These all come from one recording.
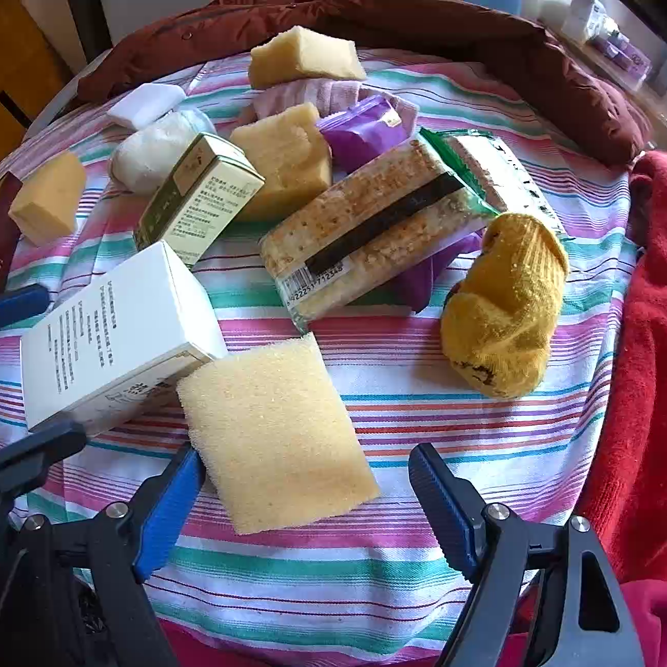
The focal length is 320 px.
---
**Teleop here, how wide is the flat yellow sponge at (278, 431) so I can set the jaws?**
0.055 meters

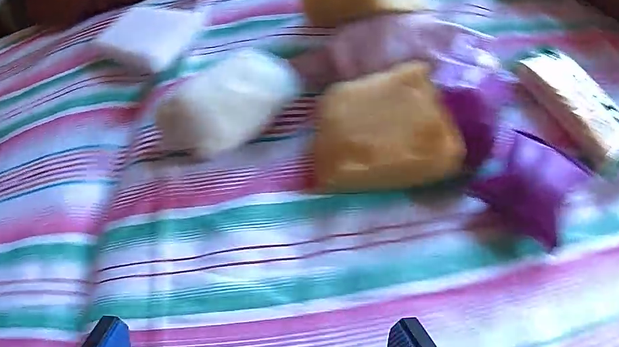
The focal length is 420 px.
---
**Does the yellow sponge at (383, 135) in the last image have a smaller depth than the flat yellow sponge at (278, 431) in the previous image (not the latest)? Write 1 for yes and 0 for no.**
0

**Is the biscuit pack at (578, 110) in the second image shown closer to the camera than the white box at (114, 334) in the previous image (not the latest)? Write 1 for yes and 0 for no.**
0

